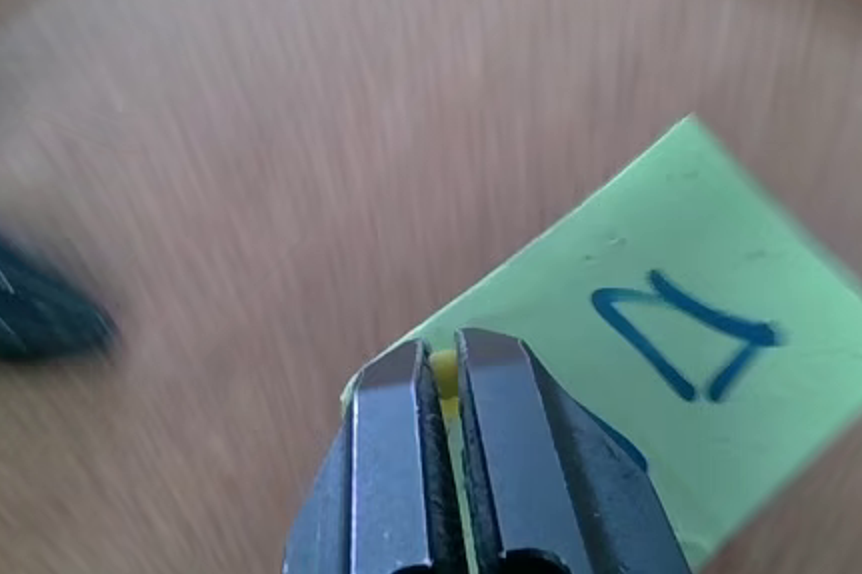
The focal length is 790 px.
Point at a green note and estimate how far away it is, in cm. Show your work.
Location: (679, 303)
Endpoints: (553, 227), (801, 468)
Span in pixels = √((801 - 553)² + (468 - 227)²) = 346 px
True span ≈ 6.2 cm
Depth = focal length × true span / span in pixels = 790 × 6.2 / 346 = 14.2 cm
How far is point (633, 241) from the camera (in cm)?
15.0
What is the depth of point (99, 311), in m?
0.171
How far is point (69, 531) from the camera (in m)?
0.153
